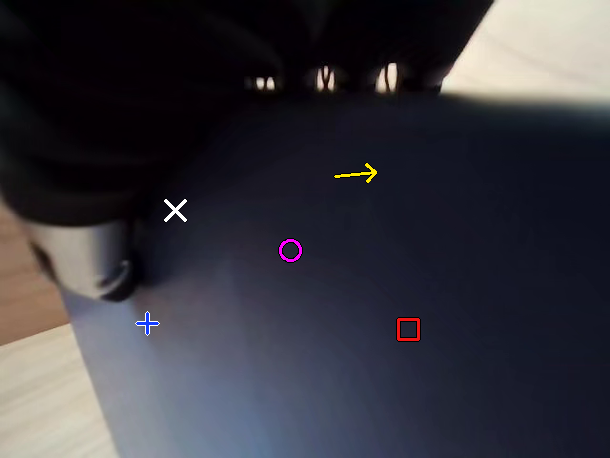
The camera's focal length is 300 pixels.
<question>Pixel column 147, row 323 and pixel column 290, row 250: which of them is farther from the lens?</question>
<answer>pixel column 147, row 323</answer>
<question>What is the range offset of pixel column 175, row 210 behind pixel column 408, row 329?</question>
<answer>0.9 inches</answer>
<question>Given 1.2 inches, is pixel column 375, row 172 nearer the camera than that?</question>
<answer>no</answer>
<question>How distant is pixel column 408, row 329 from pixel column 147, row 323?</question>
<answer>2.9 inches</answer>
